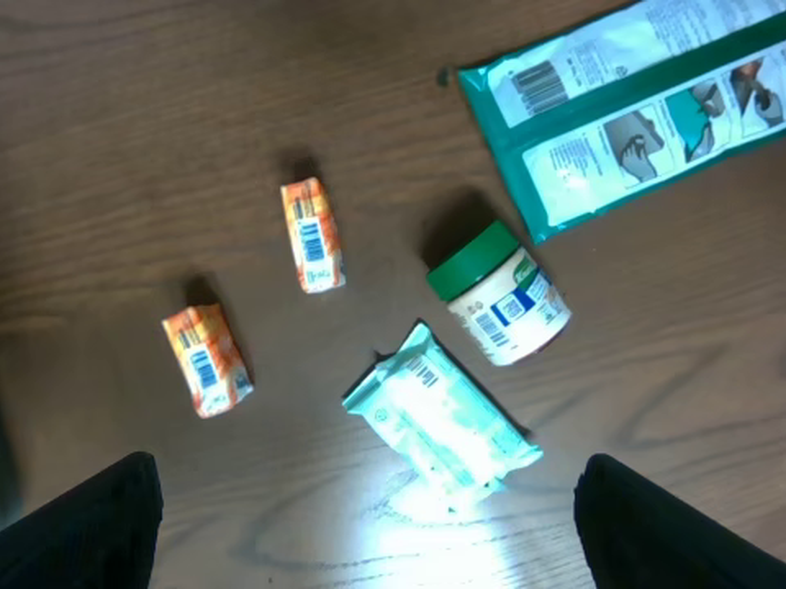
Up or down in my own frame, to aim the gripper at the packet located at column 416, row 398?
down
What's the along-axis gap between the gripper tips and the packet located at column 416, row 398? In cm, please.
24.7cm
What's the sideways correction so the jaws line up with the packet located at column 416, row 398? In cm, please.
right: 3.9cm
